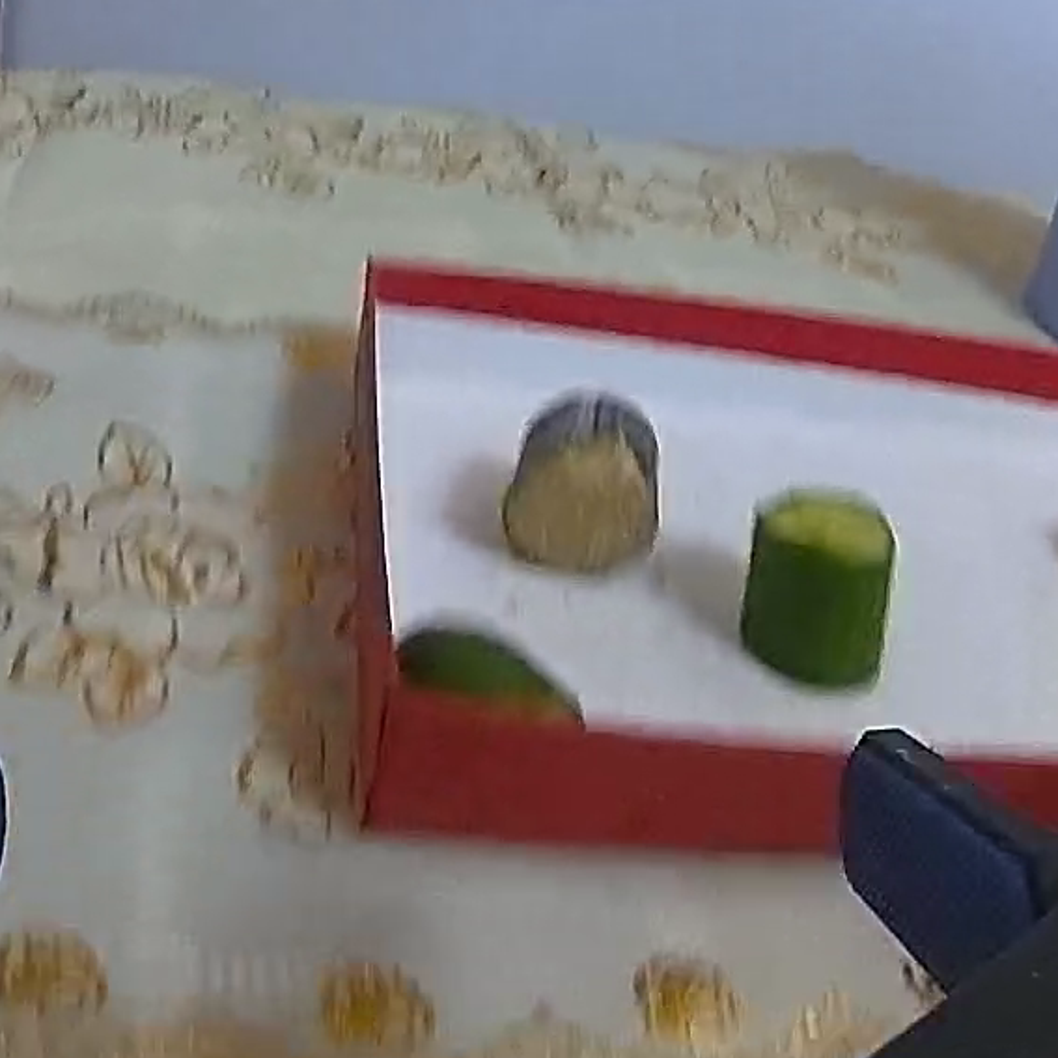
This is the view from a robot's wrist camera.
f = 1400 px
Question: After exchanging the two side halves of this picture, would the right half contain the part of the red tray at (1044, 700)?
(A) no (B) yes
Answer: A

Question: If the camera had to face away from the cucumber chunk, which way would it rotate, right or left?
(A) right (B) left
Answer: B

